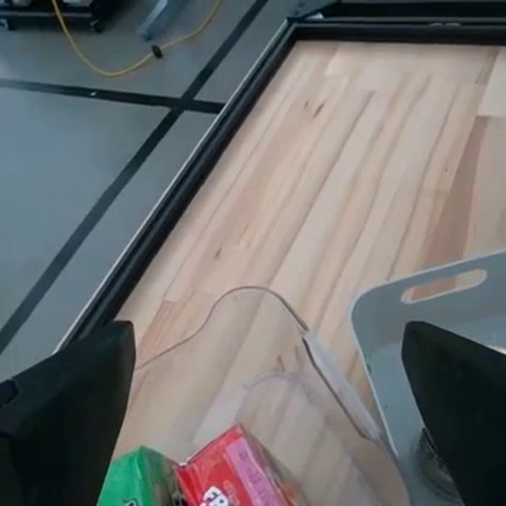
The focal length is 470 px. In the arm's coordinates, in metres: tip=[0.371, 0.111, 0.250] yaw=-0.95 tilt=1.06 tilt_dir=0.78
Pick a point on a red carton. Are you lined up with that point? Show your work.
Red carton: pixel (236, 486)
Going straight down, the gripper lands: below the image
Gap right in the image ≈ -0.043 m
Gap up in the image ≈ 0.003 m
Image right, in the arm's axes = (cos(yaw), sin(yaw)) = (cos(-0.95), sin(-0.95)) = (0.582, -0.813)
Image up, in the arm's axes = (-sin(yaw), cos(yaw)) = (0.813, 0.582)
Move = gap right × image right + gap up × image up = -0.043 × (0.582, -0.813) + 0.003 × (0.813, 0.582) = (-0.023, 0.037) m
Target = tip + move = (0.371, 0.111) + (-0.023, 0.037) = (0.348, 0.148) m
Distance to move = √((-0.023)² + 0.037²) = 0.044 m
Lined up (within 0.02 m)? 0.044 ≥ 0.02, so no
